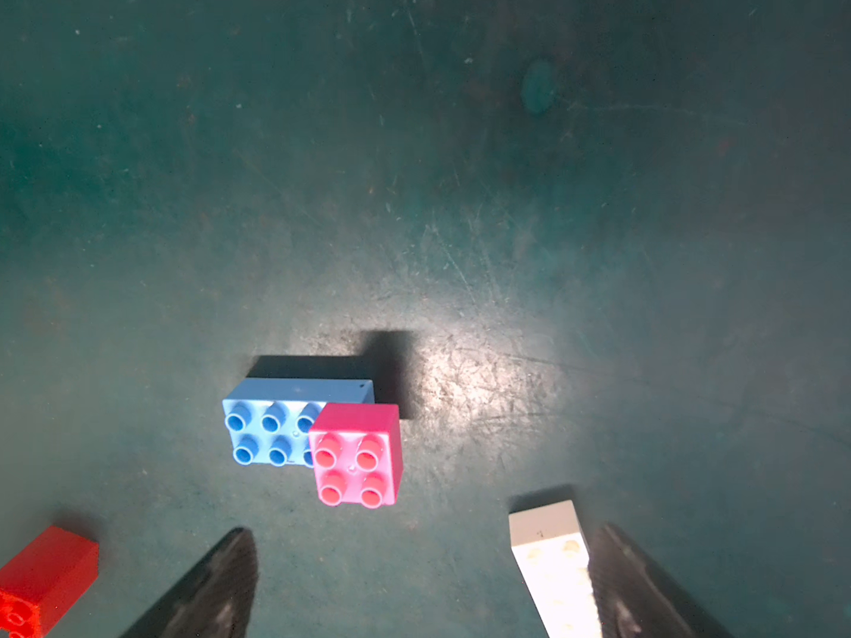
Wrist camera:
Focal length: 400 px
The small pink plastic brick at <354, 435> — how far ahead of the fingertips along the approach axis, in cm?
5.7 cm
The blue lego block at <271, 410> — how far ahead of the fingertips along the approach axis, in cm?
7.8 cm
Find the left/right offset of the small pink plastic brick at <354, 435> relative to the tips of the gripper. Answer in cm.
2.2 cm to the left
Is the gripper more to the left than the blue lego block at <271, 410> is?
no
